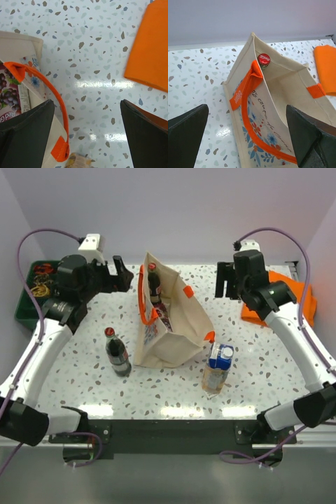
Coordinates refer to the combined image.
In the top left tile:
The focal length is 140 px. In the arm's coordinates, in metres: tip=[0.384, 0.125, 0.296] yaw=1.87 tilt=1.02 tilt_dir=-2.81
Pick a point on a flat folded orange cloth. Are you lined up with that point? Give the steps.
Flat folded orange cloth: pixel (164, 49)
Where the gripper would land if lowered straight down: (91, 105)
Error right in the picture ≈ 0.216 m
Error up in the picture ≈ 0.163 m
Picture right, in the arm's axes = (cos(yaw), sin(yaw)) = (cos(1.87), sin(1.87)) = (-0.295, 0.956)
Picture up, in the arm's axes = (-sin(yaw), cos(yaw)) = (-0.956, -0.295)
Move = error right × picture right + error up × picture up = 0.216 × (-0.295, 0.956) + 0.163 × (-0.956, -0.295) = (-0.220, 0.158) m
Goal = tip + move = (0.384, 0.125) + (-0.220, 0.158) = (0.164, 0.283) m
Length of the move = √((-0.220)² + 0.158²) = 0.271 m
Lined up (within 0.02 m)? 0.271 ≥ 0.02, so no
